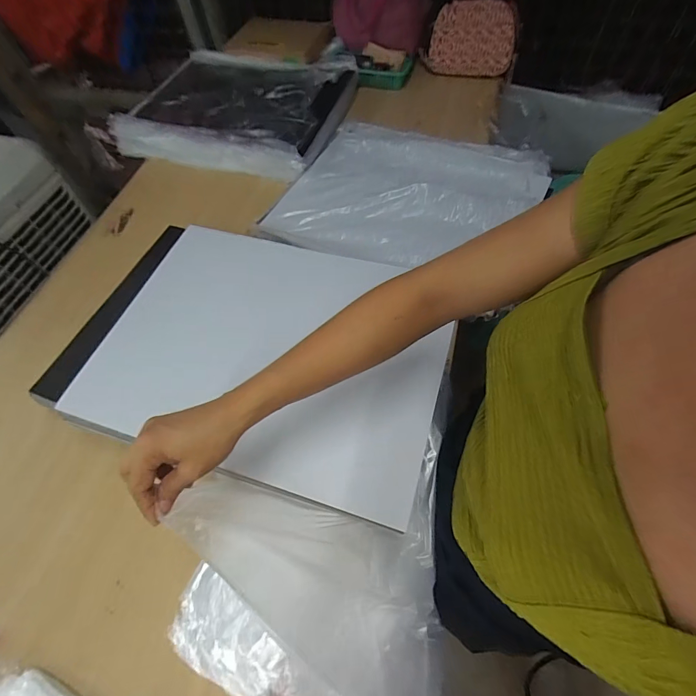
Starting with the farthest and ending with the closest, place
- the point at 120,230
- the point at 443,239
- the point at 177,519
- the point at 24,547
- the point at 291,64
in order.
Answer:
the point at 291,64, the point at 120,230, the point at 443,239, the point at 24,547, the point at 177,519

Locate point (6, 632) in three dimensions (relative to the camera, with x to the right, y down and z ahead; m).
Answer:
(-0.452, 0.376, 0.506)

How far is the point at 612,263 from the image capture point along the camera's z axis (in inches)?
8.41

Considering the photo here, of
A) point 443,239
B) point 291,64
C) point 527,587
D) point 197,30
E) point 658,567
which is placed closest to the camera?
point 658,567

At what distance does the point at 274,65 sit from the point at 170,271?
910 mm

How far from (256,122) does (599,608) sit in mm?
1135

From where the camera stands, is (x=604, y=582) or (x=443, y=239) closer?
(x=604, y=582)

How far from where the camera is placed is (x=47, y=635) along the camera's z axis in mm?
502

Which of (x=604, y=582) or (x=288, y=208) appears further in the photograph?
(x=288, y=208)

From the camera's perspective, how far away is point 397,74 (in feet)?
3.945

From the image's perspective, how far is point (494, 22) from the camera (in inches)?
44.31

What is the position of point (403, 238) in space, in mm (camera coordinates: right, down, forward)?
(117, -229, 801)

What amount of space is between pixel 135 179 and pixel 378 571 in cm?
100.3

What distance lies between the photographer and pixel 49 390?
0.598 m

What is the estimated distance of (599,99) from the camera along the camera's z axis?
128.1 centimetres

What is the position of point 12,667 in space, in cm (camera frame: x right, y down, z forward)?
(-42.4, 40.4, 48.3)

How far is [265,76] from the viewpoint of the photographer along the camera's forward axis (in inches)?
44.75

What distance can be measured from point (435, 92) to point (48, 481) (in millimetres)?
1407

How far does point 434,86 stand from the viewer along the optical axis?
1207 millimetres

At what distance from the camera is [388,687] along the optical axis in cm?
43.0

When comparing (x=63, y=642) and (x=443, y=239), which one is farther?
(x=443, y=239)

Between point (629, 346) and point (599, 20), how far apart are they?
1528 millimetres

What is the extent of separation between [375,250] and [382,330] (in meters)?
0.449
